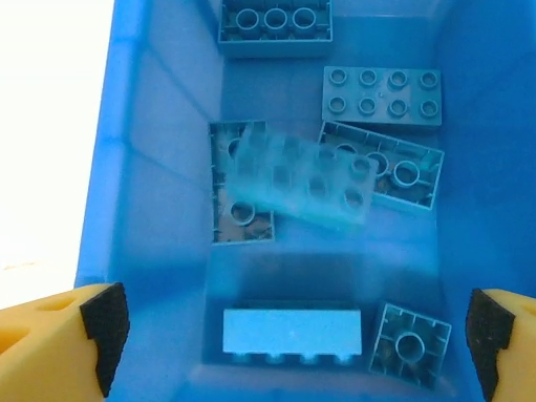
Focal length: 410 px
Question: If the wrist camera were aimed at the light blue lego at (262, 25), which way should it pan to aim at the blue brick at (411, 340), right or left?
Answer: right

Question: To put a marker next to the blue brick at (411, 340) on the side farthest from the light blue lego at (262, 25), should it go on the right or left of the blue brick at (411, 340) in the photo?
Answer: right

